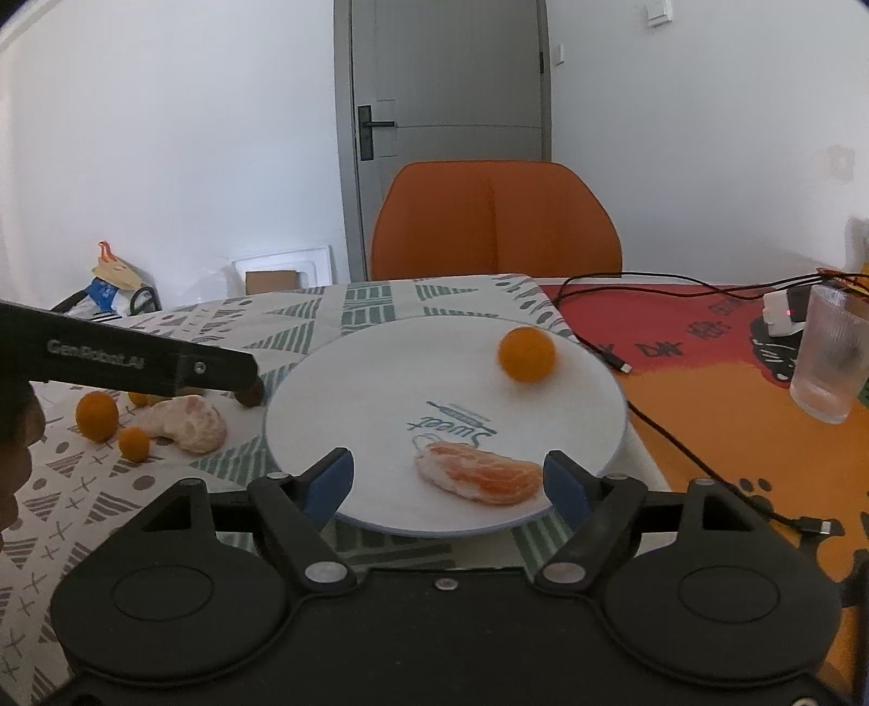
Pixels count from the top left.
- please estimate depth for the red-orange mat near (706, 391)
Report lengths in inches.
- 11.2 inches.
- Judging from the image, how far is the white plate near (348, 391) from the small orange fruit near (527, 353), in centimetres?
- Roughly 12.1 centimetres.
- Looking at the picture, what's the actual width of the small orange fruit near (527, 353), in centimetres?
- I'd put it at 4.0 centimetres.
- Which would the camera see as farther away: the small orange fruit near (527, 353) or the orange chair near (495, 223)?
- It's the orange chair.
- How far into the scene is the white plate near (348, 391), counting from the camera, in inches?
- The white plate near (348, 391) sits about 10.5 inches away.
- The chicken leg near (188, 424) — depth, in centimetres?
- Around 24.0 centimetres.
